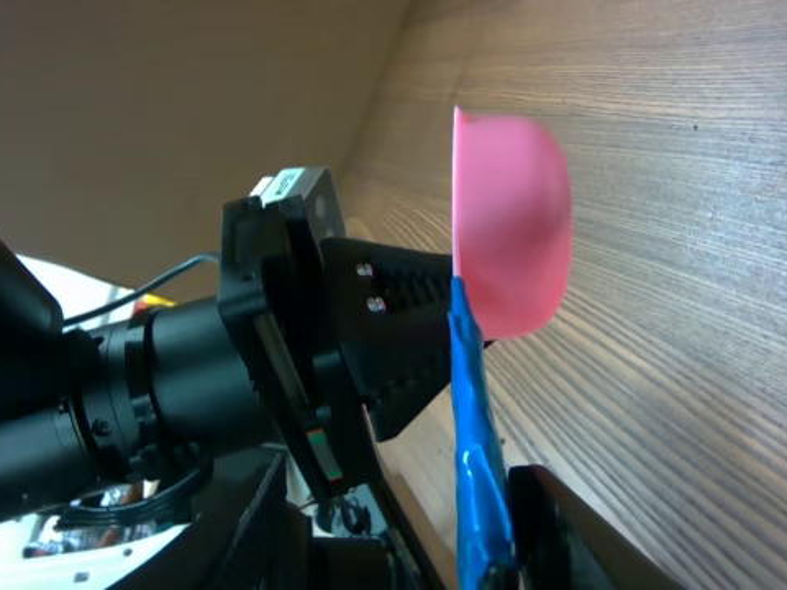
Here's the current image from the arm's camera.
For the fingers to line up with the pink scoop located at (514,220), the hand should shift 3 cm to the right.
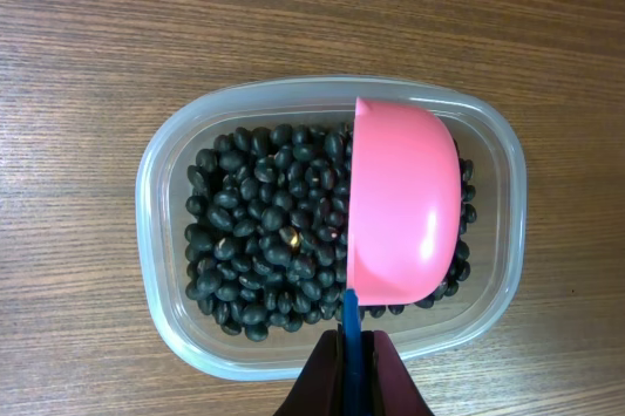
For the fingers to line up with the bowl located at (296,100), the hand should shift 2 cm to the left.
